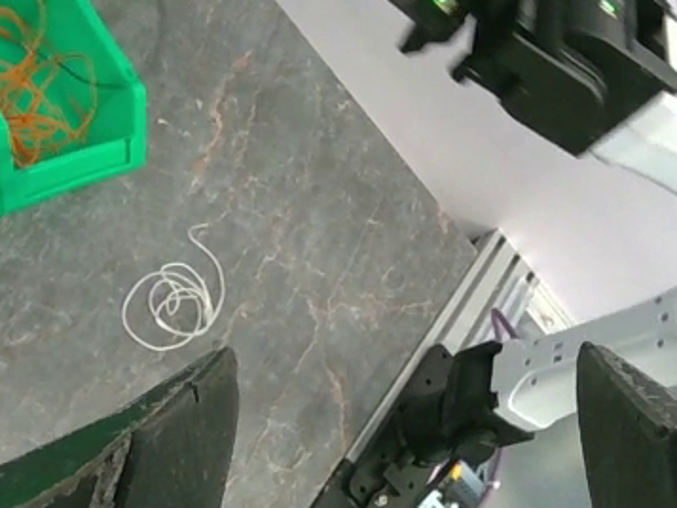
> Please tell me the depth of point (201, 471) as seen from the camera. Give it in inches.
4.9 inches
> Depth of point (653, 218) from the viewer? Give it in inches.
31.3 inches
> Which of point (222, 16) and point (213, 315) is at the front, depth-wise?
point (213, 315)
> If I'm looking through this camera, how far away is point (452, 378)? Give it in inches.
25.2 inches
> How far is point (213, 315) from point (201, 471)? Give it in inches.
20.4 inches
